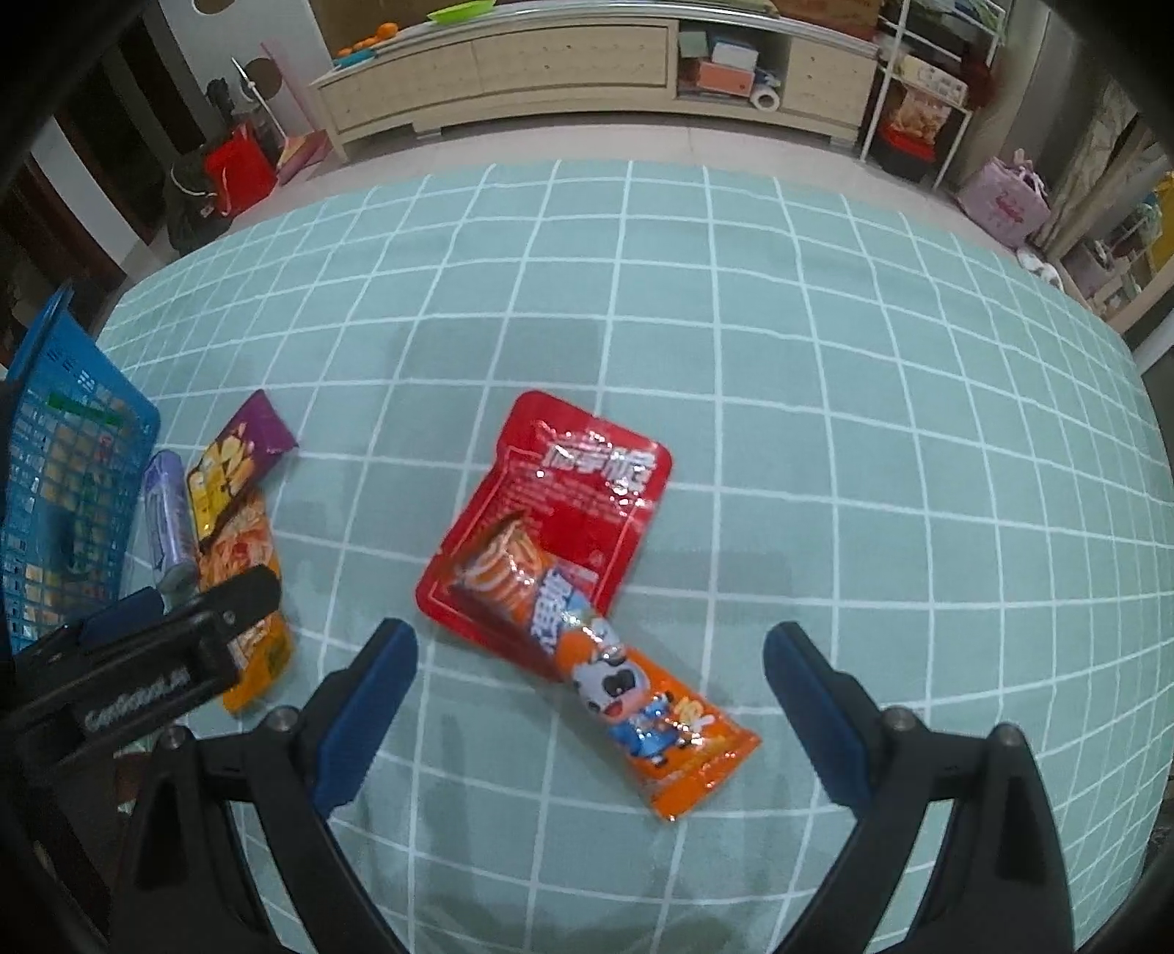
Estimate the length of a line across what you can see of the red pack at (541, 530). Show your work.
Real span ≈ 5.5 cm
Opposite edges: (473, 496), (624, 572)
Apparent span = √((624 - 473)² + (572 - 496)²) = 169 px
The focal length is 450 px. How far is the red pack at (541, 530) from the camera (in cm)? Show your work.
Depth = focal length · real span / apparent span = 450 · 5.5 / 169 = 14.6 cm
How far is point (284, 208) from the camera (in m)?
1.00
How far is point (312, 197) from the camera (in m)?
0.99
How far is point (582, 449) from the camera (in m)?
0.15
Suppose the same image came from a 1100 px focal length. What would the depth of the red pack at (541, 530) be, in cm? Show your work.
Depth = focal length · real span / apparent span = 1100 · 5.5 / 169 = 35.8 cm
